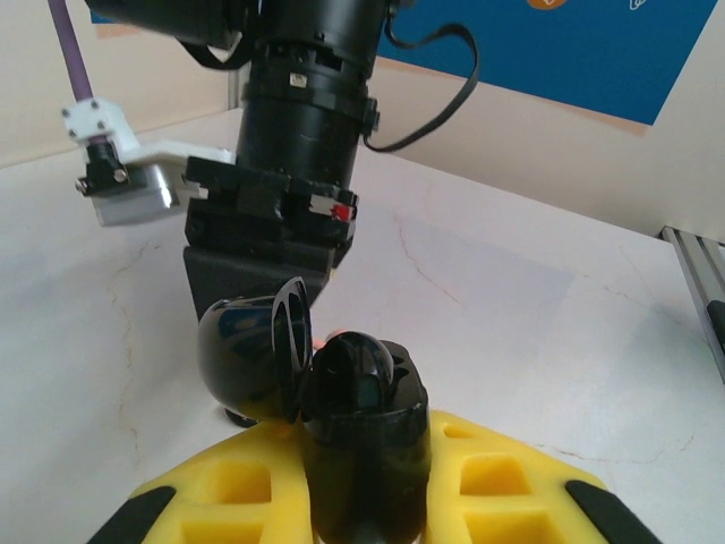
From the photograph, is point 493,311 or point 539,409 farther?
point 493,311

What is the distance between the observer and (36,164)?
1.580 ft

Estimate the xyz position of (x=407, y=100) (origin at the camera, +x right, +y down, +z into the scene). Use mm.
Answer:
(70, -272, 708)

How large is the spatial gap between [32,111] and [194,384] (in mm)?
438

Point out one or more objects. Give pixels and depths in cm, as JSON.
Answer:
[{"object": "black case", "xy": [363, 397], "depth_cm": 6.3}]

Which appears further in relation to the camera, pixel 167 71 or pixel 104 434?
pixel 167 71

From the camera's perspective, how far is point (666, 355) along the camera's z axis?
1.251ft

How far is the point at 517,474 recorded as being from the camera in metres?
0.068

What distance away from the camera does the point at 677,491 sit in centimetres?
26.8

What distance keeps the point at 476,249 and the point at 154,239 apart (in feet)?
1.057

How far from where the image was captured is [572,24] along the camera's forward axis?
1.899ft

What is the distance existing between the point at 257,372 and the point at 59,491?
0.216 meters

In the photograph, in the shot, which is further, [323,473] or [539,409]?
[539,409]

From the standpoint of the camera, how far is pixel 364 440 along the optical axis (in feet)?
0.201

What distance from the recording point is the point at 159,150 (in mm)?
199

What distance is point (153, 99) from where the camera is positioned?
652 millimetres

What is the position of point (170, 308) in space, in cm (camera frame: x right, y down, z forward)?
(-14.3, 2.8, 33.0)

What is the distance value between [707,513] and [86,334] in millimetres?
401
